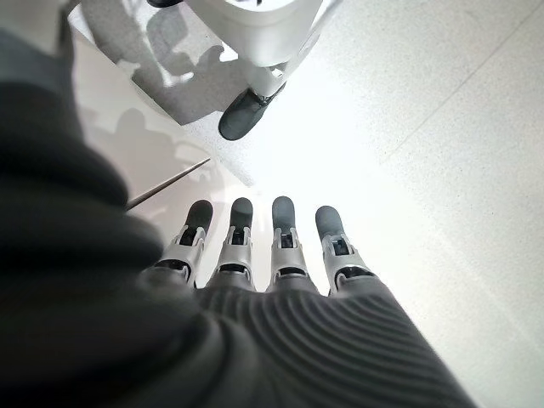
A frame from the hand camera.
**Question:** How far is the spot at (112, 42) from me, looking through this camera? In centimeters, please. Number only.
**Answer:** 47

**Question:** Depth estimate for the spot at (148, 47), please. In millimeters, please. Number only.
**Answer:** 471

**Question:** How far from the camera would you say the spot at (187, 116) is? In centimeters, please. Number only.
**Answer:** 50

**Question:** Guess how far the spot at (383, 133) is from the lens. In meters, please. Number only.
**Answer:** 0.52

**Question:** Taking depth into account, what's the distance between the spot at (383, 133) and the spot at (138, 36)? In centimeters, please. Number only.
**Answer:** 51

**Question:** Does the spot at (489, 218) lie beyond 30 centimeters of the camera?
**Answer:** yes

